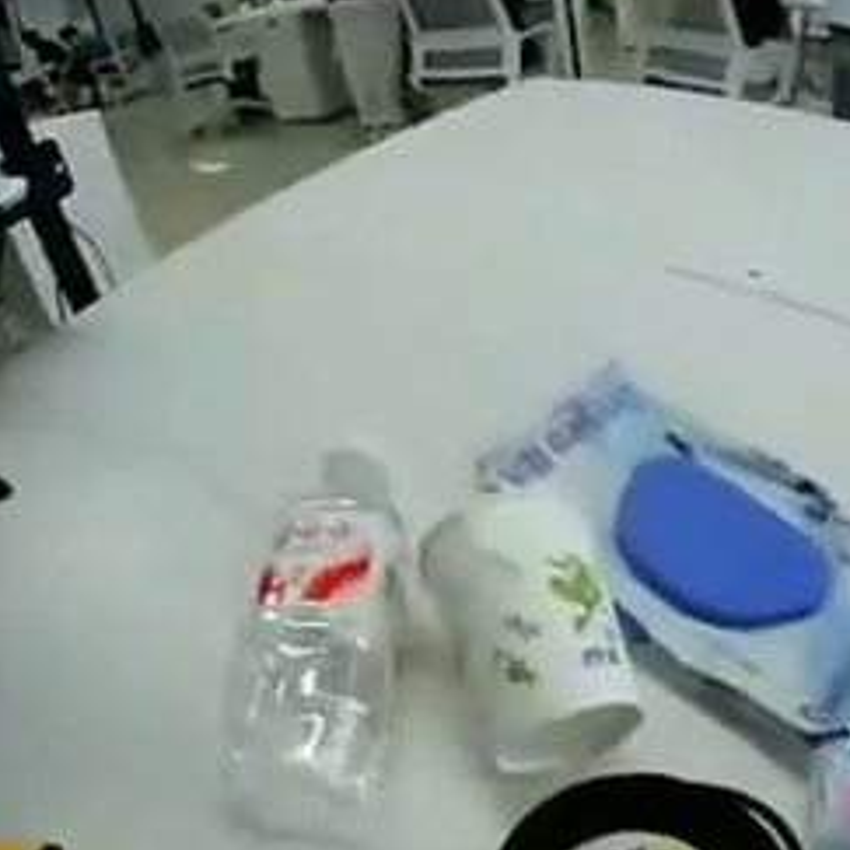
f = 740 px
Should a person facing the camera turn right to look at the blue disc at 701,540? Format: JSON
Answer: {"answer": "no"}
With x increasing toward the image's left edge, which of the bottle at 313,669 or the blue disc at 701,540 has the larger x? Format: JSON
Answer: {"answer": "the bottle"}
